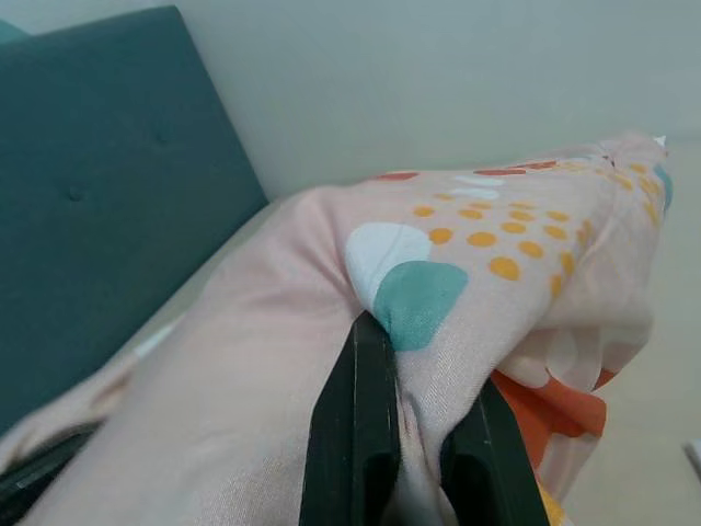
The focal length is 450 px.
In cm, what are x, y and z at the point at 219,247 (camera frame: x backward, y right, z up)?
(-92.3, -27.2, 2.1)

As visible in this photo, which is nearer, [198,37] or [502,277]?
[502,277]

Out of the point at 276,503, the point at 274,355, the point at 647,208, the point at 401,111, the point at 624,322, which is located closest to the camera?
the point at 276,503

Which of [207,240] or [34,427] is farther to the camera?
[207,240]

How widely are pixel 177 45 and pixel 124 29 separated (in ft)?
0.346

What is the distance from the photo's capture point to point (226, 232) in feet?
3.104

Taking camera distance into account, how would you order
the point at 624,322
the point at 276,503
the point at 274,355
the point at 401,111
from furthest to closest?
the point at 401,111
the point at 624,322
the point at 274,355
the point at 276,503

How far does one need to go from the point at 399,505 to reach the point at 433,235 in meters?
0.069

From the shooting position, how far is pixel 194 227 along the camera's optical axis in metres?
0.873

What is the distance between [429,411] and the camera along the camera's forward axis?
2.86 inches

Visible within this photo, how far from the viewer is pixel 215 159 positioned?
3.082ft

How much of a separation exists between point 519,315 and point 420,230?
4.1 cm

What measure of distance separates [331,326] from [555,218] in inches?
3.21

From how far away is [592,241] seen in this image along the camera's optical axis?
0.519ft

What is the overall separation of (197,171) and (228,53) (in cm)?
26.7

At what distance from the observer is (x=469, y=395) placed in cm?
7.3

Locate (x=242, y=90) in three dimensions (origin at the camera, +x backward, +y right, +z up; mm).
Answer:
(-971, -236, 365)

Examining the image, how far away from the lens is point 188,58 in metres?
0.901

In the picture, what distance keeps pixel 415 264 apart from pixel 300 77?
902 mm

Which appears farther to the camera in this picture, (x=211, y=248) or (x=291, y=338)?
(x=211, y=248)

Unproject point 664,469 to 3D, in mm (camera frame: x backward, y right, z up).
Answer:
(-345, 244, -165)

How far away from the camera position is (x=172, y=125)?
854 mm

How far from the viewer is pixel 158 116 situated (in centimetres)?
82.9
